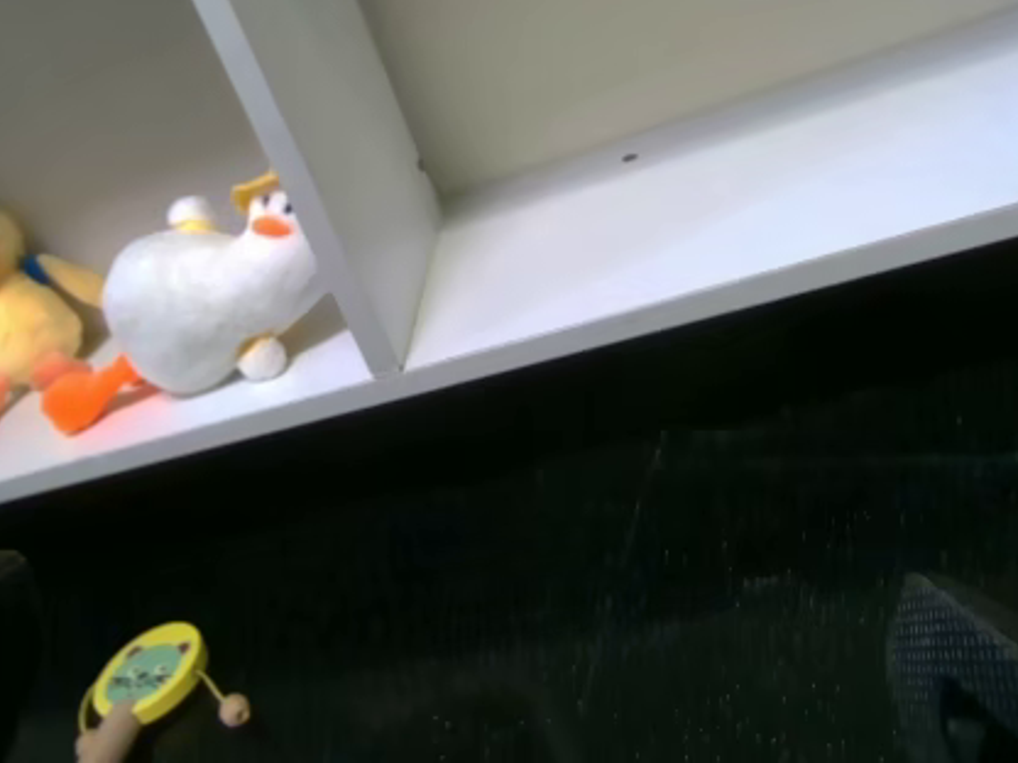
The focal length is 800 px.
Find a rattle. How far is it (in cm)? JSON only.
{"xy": [150, 676], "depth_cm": 33.9}
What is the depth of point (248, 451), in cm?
50.0
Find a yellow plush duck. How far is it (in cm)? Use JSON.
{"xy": [20, 326], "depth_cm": 45.1}
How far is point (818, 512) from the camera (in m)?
0.299
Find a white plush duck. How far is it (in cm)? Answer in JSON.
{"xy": [211, 289], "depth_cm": 34.8}
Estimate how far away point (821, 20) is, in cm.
43.1
